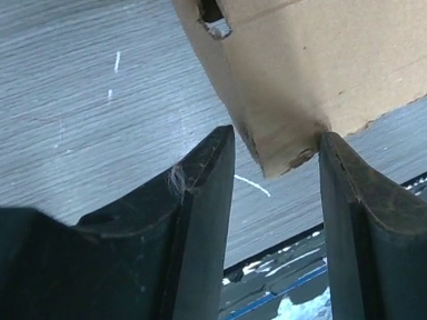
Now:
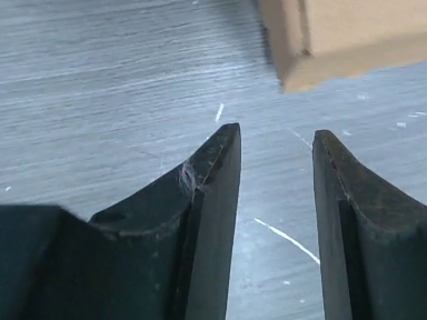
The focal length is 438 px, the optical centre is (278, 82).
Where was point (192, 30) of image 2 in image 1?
out of view
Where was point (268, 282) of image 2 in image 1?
hidden
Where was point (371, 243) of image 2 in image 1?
on the gripper
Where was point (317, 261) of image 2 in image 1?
[255, 185]
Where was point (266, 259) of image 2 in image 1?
hidden
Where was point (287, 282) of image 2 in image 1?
hidden
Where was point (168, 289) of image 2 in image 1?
on the gripper
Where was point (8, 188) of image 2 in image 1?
out of view
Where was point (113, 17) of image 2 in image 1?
out of view
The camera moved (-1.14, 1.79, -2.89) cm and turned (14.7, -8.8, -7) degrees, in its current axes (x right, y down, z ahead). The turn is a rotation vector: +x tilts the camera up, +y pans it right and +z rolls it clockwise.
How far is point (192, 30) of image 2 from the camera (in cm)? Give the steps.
In image 1: out of view, so can't triangulate
Depth by eye ≈ 20.1 cm
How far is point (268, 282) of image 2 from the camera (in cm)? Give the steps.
In image 1: hidden, so can't triangulate
Depth by eye ≈ 27.8 cm
